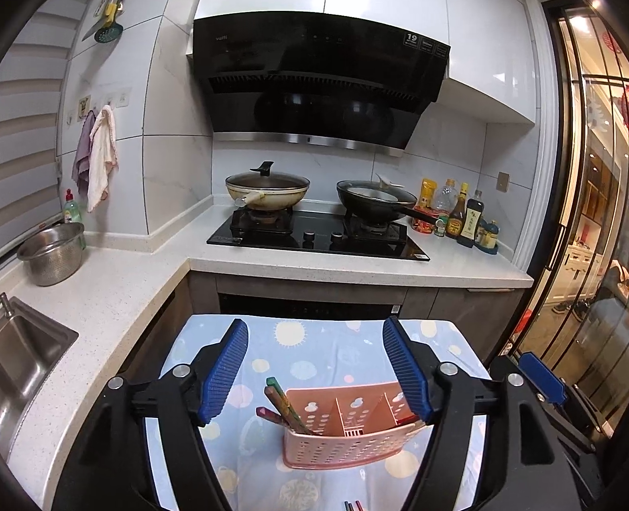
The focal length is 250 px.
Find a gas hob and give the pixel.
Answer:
[317,235]

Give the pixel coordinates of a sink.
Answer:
[20,355]

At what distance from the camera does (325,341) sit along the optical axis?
1.617 ft

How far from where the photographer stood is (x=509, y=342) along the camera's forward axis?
0.873 metres

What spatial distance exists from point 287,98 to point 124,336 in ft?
3.147

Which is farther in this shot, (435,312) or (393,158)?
(393,158)

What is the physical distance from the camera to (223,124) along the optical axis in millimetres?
930

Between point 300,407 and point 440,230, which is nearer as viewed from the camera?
point 300,407

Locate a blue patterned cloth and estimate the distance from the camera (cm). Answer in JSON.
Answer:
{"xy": [313, 348], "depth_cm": 47.6}

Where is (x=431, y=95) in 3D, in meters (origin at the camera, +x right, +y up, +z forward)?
(0.423, 0.576, 0.679)

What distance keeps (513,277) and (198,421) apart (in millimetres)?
1084

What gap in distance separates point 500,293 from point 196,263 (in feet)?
3.583

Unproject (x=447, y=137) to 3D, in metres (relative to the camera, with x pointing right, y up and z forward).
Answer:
(0.704, 0.624, 1.059)

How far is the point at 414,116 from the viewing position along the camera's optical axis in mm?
857

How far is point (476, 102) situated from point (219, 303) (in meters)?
1.304

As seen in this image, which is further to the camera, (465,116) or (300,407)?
(465,116)

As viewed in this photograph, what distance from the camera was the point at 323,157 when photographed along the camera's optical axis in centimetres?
109.9

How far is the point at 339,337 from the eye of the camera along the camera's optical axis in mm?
504

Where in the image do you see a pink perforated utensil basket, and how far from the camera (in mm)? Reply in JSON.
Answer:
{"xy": [345, 440], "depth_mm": 199}

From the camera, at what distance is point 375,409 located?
280 millimetres

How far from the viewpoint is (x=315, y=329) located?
509 millimetres

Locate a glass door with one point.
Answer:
(586, 235)

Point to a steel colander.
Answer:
[52, 253]
